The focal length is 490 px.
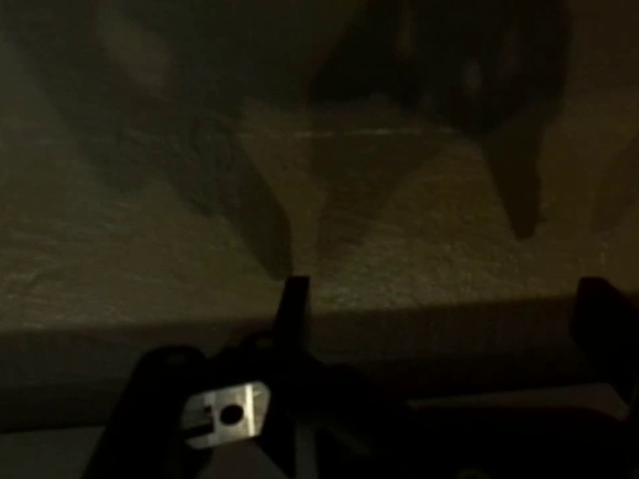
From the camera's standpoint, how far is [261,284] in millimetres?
163

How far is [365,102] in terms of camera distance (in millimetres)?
146

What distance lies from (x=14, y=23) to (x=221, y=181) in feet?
0.216

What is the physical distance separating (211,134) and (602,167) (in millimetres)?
127

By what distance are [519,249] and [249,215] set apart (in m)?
0.093

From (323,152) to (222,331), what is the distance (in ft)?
0.229

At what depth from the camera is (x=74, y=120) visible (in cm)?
14.2

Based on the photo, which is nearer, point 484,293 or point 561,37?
point 561,37

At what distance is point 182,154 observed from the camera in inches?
5.80

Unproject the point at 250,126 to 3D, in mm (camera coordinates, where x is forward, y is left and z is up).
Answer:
(146, 20, 34)

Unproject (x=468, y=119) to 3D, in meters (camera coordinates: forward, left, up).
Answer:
(0.150, -0.046, 0.037)

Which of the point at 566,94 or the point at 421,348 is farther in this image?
the point at 421,348

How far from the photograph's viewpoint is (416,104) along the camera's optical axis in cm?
14.7

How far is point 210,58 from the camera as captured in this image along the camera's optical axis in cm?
13.9

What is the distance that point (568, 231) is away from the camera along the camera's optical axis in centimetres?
16.6

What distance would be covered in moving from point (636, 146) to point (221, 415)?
0.154m

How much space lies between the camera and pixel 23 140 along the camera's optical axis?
0.143m

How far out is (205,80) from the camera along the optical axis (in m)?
0.141

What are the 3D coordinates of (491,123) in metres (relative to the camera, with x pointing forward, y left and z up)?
(0.151, -0.054, 0.037)
